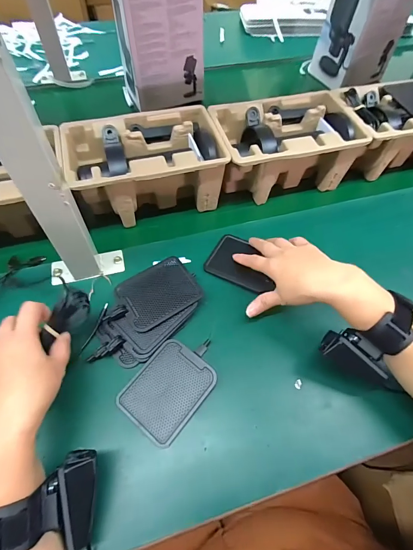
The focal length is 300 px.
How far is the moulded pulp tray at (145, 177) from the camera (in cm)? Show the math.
Edge pixels: (65, 179), (229, 155)
Physical span ~ 26.6 cm
Span in the image = sqrt((229 - 65)**2 + (179 - 155)**2) = 166 px
Depth = focal length * physical span / span in the image = 300 * 26.6 / 166 = 48.1 cm
